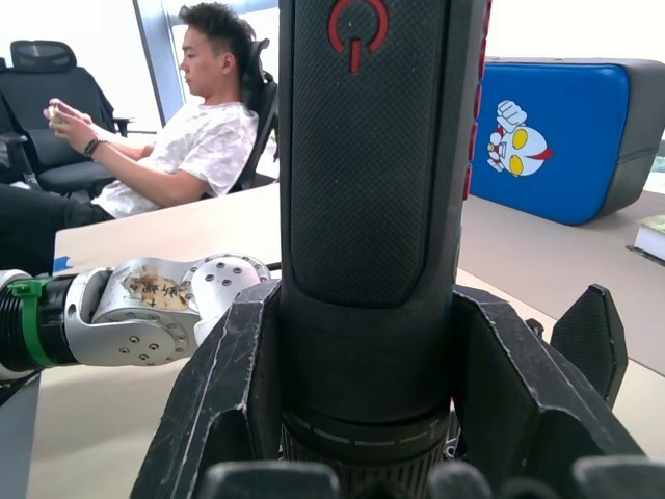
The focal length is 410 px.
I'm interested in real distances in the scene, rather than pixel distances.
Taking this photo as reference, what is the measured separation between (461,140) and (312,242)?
29mm

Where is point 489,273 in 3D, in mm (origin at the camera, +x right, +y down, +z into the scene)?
(165, 30, 435)

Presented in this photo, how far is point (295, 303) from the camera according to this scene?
7.3cm

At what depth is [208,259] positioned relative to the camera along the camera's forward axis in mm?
266

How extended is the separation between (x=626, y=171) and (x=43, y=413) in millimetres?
636

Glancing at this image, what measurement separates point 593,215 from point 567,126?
0.115m

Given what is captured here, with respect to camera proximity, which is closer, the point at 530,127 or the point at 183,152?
the point at 530,127

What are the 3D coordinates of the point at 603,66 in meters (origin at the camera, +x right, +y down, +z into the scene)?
(0.297, -0.199, 0.449)

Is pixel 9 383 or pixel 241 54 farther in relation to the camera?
pixel 241 54

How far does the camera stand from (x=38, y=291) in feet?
0.752

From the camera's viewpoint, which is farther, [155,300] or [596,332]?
[155,300]

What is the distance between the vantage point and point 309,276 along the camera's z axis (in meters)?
0.070

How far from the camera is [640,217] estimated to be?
53.7 cm

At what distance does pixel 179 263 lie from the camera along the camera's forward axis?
264 millimetres

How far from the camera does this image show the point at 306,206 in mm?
66

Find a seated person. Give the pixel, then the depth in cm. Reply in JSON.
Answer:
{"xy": [196, 146], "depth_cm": 121.8}

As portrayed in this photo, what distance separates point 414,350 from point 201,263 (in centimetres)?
21.6

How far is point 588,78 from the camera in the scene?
0.460 meters
